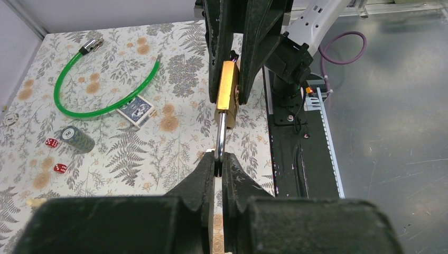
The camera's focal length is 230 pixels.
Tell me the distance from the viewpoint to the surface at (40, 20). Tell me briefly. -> I'd say 74.1 centimetres.
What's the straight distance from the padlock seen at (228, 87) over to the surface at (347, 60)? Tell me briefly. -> Looks like 53.3 centimetres.
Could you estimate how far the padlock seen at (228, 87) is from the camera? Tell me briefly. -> That's 12.8 centimetres.
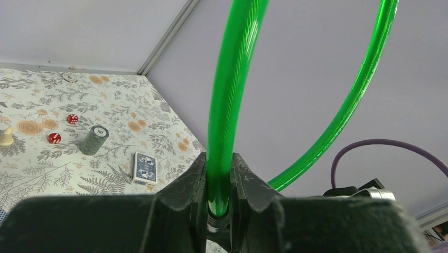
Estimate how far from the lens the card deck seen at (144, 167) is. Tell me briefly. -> The card deck seen at (144, 167) sits about 60.1 centimetres away.
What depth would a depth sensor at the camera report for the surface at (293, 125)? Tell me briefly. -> Its depth is about 77.8 centimetres.
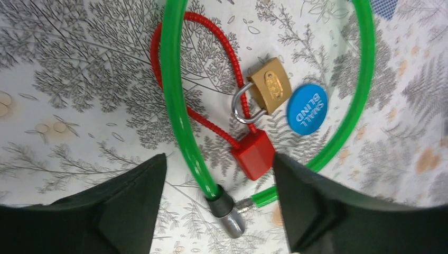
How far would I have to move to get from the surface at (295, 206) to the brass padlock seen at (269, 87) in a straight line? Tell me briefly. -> I get 10.2 centimetres.
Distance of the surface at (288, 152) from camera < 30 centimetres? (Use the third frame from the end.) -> No
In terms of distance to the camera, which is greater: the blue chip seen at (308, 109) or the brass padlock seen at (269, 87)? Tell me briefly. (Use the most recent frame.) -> My answer is the blue chip.
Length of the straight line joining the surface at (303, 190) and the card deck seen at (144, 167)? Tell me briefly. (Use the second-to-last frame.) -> The distance is about 54.3 centimetres.
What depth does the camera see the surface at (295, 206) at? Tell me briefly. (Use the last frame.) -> I'd say 10.8 centimetres.
